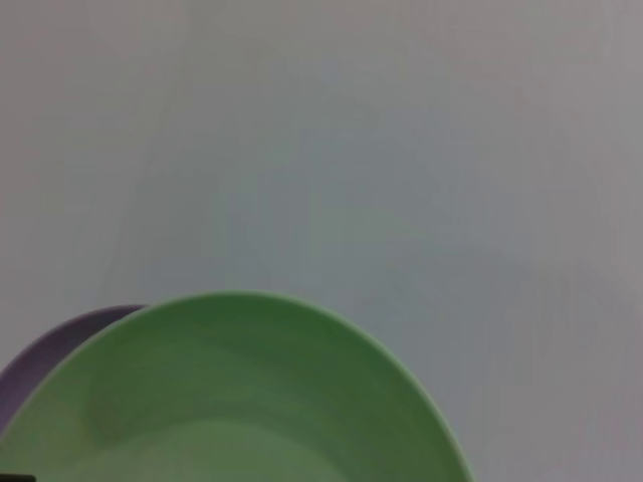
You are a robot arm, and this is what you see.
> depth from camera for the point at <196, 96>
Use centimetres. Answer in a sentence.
Measured from the camera, the point at <196, 96> is 62.2 centimetres away.
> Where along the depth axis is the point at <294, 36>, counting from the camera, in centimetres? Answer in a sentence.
The estimated depth of the point at <294, 36> from the camera is 61.6 centimetres.
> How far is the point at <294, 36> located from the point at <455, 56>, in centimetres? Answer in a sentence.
Taking depth into account, the point at <294, 36> and the point at <455, 56> are 16.1 centimetres apart.
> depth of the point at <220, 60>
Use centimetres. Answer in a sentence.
Judging by eye, the point at <220, 60> is 62.4 centimetres from the camera.
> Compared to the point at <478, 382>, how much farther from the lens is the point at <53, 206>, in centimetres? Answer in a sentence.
The depth gap between the point at <478, 382> and the farther point at <53, 206> is 8.8 centimetres.
